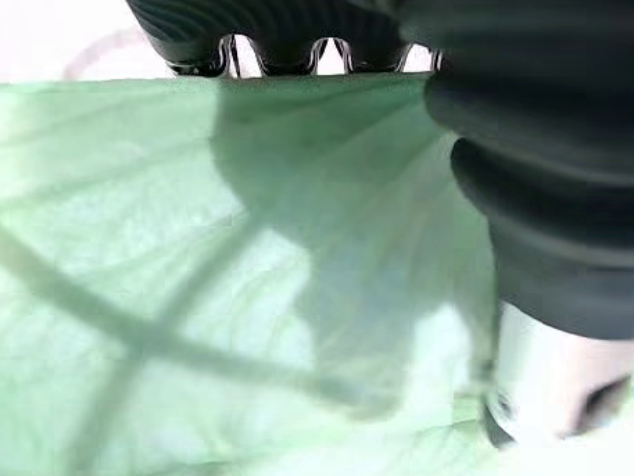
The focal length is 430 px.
est. distance the surface at (325,355) to the surface at (131,375): 5.2 centimetres
measured depth of the surface at (325,355): 11.5 centimetres
the surface at (408,336) z distance from camera: 11.2 centimetres
the surface at (243,354) depth estimate: 11.5 centimetres
the surface at (466,319) ↔ the surface at (15,92) distance: 13.0 centimetres
measured depth of the surface at (253,163): 11.3 centimetres
d(the surface at (243,354), the surface at (408,336)): 4.4 centimetres
